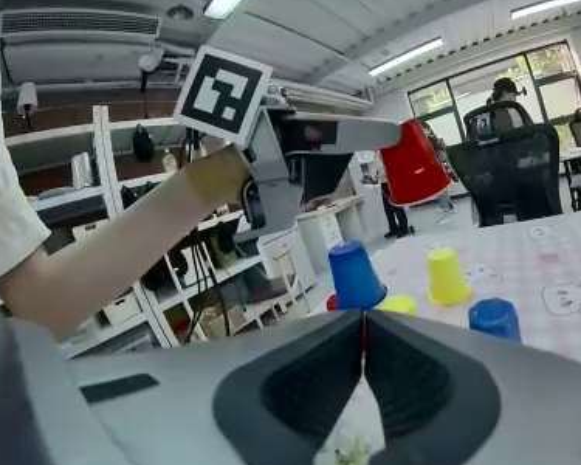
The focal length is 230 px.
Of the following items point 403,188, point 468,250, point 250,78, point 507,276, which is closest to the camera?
point 250,78

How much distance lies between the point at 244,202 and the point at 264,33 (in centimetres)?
293.8

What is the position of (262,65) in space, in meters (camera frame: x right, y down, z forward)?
(-0.028, -0.122, 0.154)

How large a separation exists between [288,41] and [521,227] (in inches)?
123.97

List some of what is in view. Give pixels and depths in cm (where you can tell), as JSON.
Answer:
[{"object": "yellow cup", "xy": [445, 276], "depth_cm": 31.8}, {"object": "red cup", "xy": [415, 161], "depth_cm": 18.7}, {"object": "blue cup", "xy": [495, 320]}]

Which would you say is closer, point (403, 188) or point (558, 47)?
point (403, 188)

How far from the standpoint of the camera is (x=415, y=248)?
1.914ft

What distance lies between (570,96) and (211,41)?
216.39 inches

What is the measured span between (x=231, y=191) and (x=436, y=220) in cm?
373.0

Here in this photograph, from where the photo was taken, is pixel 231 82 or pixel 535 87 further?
pixel 535 87

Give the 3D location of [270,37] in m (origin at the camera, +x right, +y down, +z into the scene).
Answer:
(-0.387, -2.240, 2.278)

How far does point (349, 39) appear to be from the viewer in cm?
247.1

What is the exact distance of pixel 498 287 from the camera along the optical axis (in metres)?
0.28

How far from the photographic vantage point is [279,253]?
5.576 ft

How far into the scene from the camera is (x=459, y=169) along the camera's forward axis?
0.87 metres

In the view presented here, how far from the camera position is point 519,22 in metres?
1.60

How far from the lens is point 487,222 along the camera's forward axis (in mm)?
875

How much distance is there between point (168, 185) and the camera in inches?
8.48
